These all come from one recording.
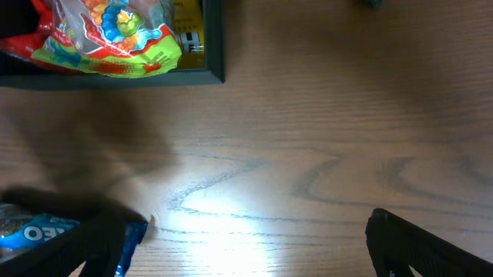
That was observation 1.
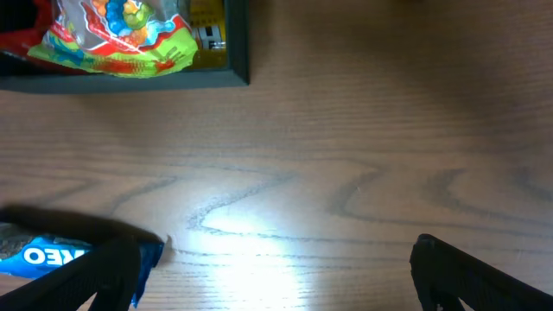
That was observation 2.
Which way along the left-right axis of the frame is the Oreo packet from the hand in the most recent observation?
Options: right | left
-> left
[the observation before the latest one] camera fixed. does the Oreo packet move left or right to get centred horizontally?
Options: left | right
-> right
